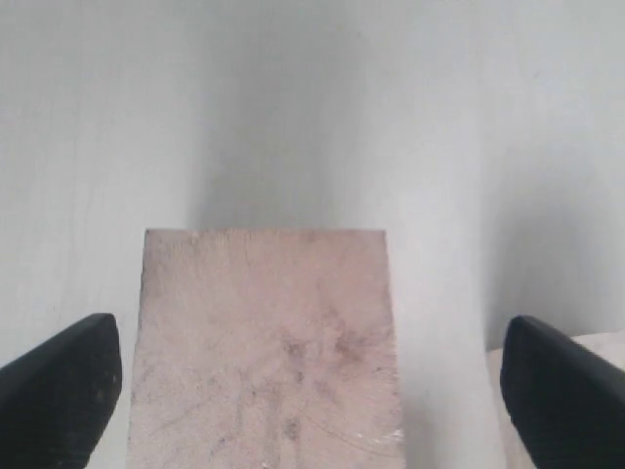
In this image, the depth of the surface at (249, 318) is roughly 149mm.
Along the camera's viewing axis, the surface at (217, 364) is 144mm out.
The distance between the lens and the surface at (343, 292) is 155mm.
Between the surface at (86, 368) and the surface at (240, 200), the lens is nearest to the surface at (86, 368).
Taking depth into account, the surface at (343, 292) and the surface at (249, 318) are 31mm apart.
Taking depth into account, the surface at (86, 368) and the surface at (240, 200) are 145mm apart.
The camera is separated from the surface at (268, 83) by 263mm.
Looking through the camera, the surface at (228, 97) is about 258mm away.
